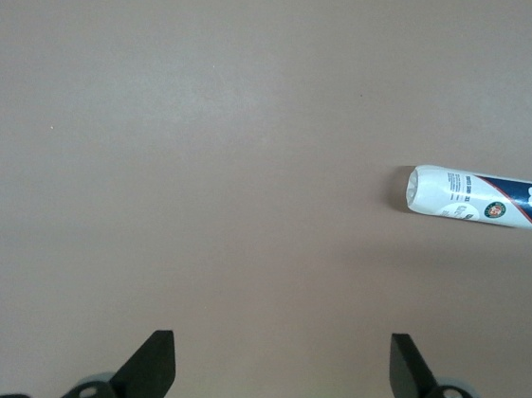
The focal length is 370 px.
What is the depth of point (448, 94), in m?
0.571
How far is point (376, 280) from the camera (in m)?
0.636
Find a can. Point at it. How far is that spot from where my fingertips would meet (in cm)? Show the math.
Where the fingertips would meet: at (283, 354), depth ≈ 16.4 cm
Can: at (439, 191), depth ≈ 53.0 cm
Forward = object depth - fingertip depth = 53.0 - 16.4 = 36.6 cm
Right of the fingertips ≈ 20.3 cm
Down from the fingertips ≈ -9.6 cm
Total distance = √(forward² + right² + down²) = √(36.6² + 20.3² + (-9.6)²) = 42.9 cm
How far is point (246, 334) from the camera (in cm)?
66.2
